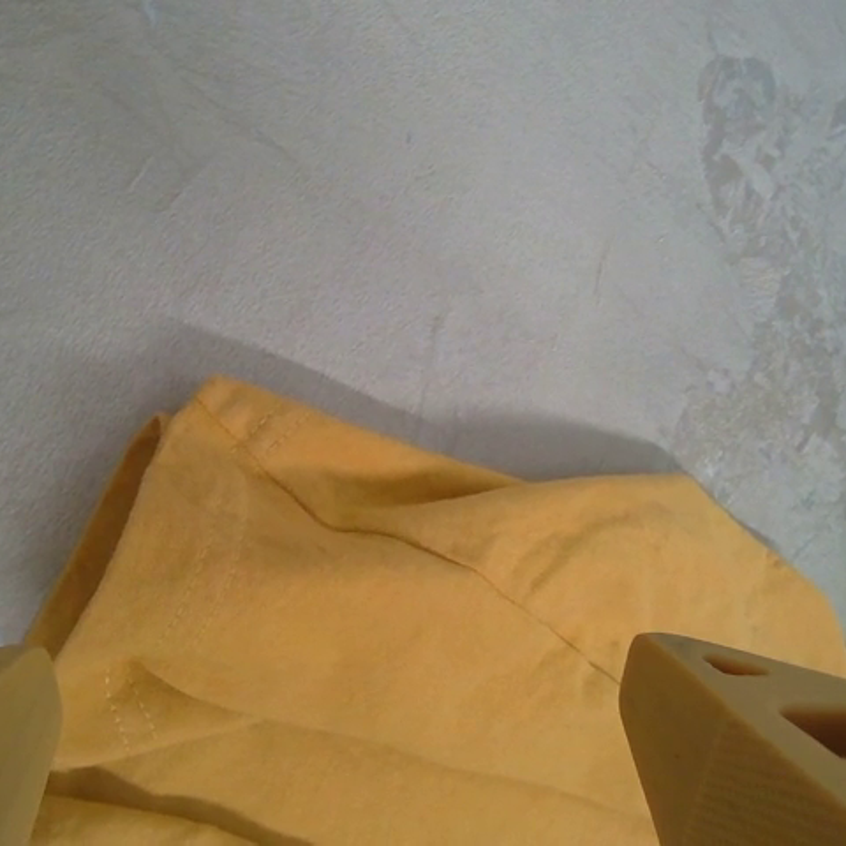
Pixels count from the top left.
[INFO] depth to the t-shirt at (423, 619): 16.9 cm
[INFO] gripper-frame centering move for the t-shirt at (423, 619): 2.2 cm right, 4.7 cm down
